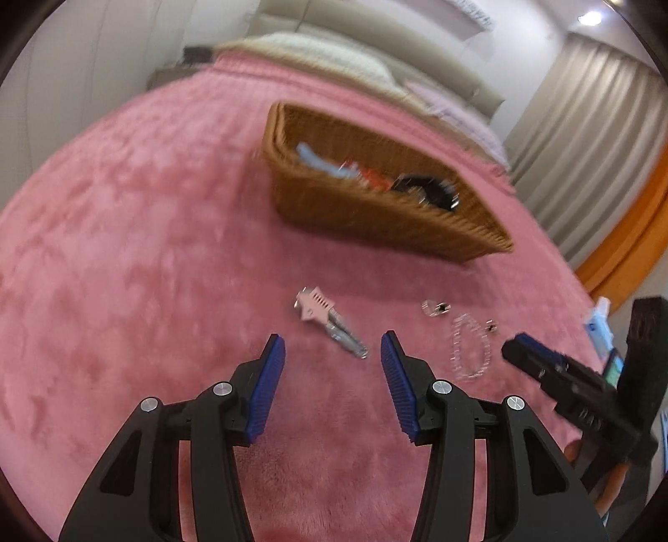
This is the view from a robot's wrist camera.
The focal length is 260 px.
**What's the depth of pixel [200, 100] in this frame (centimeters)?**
Around 33.4 centimeters.

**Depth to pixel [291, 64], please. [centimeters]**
I'd say 77.3 centimeters.

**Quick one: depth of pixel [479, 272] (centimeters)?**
That's 29.3 centimeters.

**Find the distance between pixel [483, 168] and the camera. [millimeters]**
Roughly 1136 millimeters.

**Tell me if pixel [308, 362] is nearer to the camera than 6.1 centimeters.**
No.

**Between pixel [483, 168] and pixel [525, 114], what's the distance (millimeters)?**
Around 1406 millimeters.

